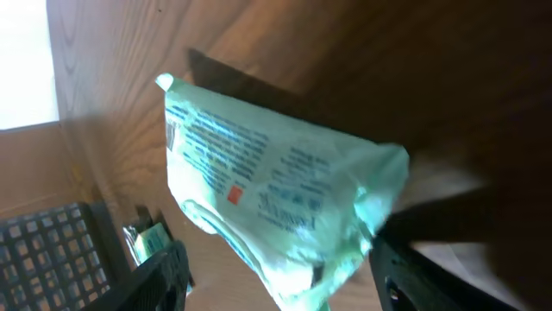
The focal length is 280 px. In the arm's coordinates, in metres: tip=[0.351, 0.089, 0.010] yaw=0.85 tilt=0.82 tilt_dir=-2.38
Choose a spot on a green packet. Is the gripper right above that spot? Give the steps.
Green packet: at (276, 199)
Where the gripper would land: (272, 257)
Error right in the image ≈ 0.001 m
Error up in the image ≈ 0.023 m
Image right, in the arm's axes = (cos(yaw), sin(yaw)) = (cos(0.85), sin(0.85)) = (0.660, 0.751)
Image up, in the arm's axes = (-sin(yaw), cos(yaw)) = (-0.751, 0.660)
Move = error right × image right + error up × image up = 0.001 × (0.660, 0.751) + 0.023 × (-0.751, 0.660) = (-0.017, 0.016) m
Target = tip + move = (0.351, 0.089) + (-0.017, 0.016) = (0.334, 0.105) m
Length of the move = √((-0.017)² + 0.016²) = 0.023 m
Lined up (within 0.02 m)? 0.023 ≥ 0.02, so no
